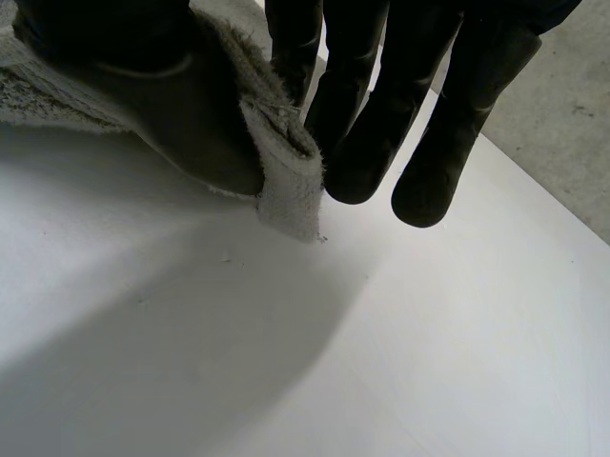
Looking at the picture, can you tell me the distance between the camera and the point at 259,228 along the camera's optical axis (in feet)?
0.627

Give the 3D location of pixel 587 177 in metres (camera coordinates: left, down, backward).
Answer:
(-0.419, -0.070, -0.545)

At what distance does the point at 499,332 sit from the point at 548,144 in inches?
17.06

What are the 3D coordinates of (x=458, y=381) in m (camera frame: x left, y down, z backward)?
(-0.084, 0.083, -0.199)

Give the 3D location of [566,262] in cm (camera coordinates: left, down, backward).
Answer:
(-29.0, 4.0, -40.7)

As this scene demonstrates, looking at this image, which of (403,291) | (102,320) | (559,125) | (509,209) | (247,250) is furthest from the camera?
(559,125)

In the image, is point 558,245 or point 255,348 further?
point 558,245

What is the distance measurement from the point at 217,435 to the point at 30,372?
59 millimetres

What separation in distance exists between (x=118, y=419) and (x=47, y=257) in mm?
60

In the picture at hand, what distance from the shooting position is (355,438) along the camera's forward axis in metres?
0.147

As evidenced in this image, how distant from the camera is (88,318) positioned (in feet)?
0.409

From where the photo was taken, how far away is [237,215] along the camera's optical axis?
7.39 inches

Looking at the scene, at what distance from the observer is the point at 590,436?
0.761 ft

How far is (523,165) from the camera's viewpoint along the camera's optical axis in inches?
22.89

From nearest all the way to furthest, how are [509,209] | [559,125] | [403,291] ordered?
[403,291]
[509,209]
[559,125]

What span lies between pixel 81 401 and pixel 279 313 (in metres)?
0.079

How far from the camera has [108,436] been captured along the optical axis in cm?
10.9

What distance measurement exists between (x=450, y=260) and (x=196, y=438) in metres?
0.213

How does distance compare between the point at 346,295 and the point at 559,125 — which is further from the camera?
the point at 559,125

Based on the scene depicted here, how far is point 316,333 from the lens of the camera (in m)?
0.169

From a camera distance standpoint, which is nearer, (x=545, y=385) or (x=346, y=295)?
(x=346, y=295)

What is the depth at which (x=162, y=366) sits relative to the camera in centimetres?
12.7

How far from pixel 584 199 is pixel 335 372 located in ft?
1.898
